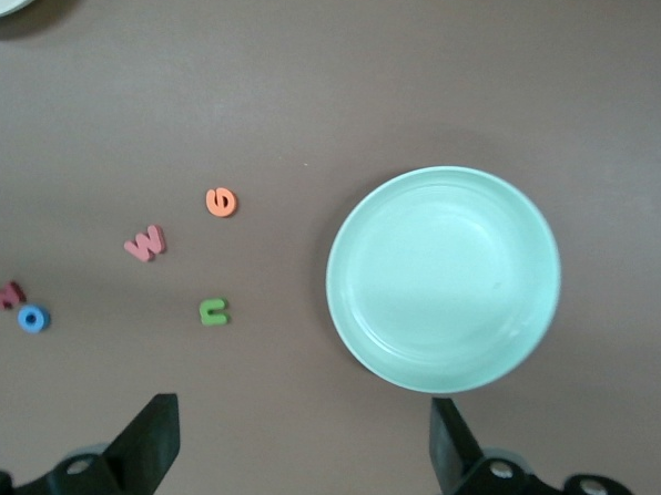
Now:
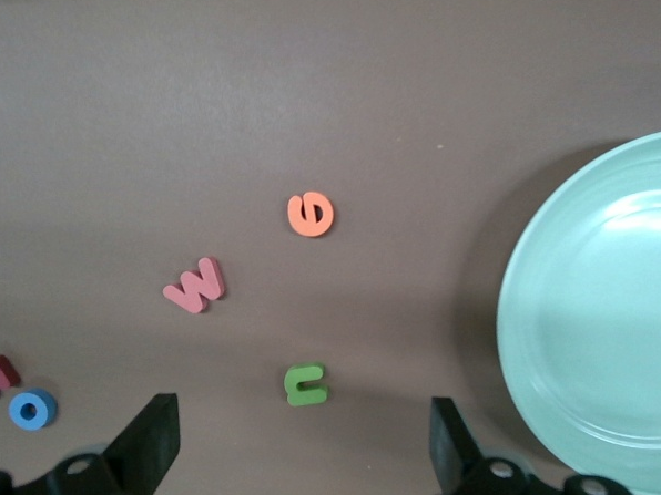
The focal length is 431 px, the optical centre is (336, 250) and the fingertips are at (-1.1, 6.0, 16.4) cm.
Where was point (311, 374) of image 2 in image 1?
[217, 305]
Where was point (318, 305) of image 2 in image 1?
[224, 261]
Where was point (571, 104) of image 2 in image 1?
[385, 143]
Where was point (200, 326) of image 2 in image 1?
[147, 270]
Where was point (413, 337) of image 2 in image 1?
[283, 285]
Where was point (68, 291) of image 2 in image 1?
[60, 241]
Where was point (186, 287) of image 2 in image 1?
[139, 243]
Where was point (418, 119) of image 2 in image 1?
[293, 145]
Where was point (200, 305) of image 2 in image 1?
[147, 256]
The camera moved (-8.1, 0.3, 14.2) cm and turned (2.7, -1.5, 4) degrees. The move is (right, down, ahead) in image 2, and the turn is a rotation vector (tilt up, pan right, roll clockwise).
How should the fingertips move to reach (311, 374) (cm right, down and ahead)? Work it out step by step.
In image 1: (217, 305)
Lens distortion: small
Corrected for the turn = (217, 305) rotated by (-2.7, 1.5, -4) degrees = (233, 333)
Disparity in x = 233 - 311 = -78 px
Pixels from centre = 233 - 336 = -103 px
Depth = (focal length * move right - pixels from centre * move ahead) / disparity = (431 * (-8.1) - (-103) * 14.2) / (-78) = (-3491.1 - (-1462.6)) / (-78) = -2028.5 / (-78) = 26.0 cm
Right of the camera = (x - centre x) * depth / focal length = (311 - 336) * 26.0 / 431 = -1.5 cm
Down from the camera = (y - centre y) * depth / focal length = (374 - 250) * 26.0 / 431 = 7.5 cm
Offset = (right, down, depth) - fingertips = (-1.5, 7.5, 26.0) - (-1.1, 6.0, 16.4) = (-0.4, 1.5, 9.6) cm
Between the fingers? no
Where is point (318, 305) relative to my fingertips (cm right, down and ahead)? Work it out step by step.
In image 1: (224, 261)
Lens distortion: small
Corrected for the turn = (224, 261) rotated by (-2.7, 1.5, -4) degrees = (237, 289)
Disparity in x = 237 - 318 = -81 px
Pixels from centre = 237 - 336 = -99 px
Depth = (focal length * move right - pixels from centre * move ahead) / disparity = (431 * (-8.1) - (-99) * 14.2) / (-81) = (-3491.1 - (-1405.8)) / (-81) = -2085.3 / (-81) = 25.7 cm
Right of the camera = (x - centre x) * depth / focal length = (318 - 336) * 25.7 / 431 = -1.1 cm
Down from the camera = (y - centre y) * depth / focal length = (305 - 250) * 25.7 / 431 = 3.3 cm
Offset = (right, down, depth) - fingertips = (-1.1, 3.3, 25.7) - (-1.1, 6.0, 16.4) = (0.0, -2.7, 9.3) cm
Between the fingers? no
